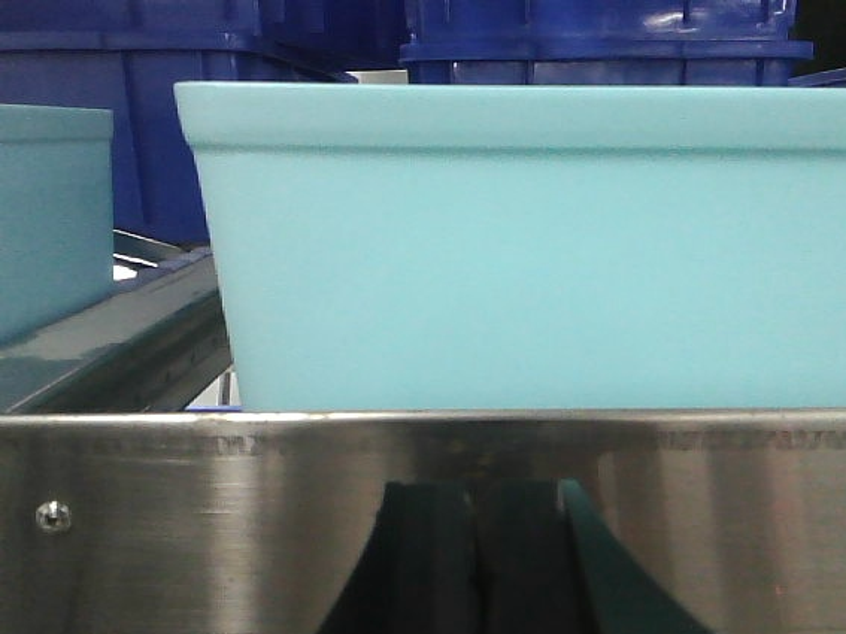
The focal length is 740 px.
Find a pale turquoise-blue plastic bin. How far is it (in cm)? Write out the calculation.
Position in the image: (428, 246)
Endpoints: (566, 88), (566, 406)
Size in pixels = 406 - 88 = 318 px
Actual size ≈ 9.7 cm
Depth = focal length * actual size / size in pixels = 740 * 9.7 / 318 = 22.6 cm
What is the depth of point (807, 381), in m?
0.234
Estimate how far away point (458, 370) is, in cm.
23.3
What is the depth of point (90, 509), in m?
0.211
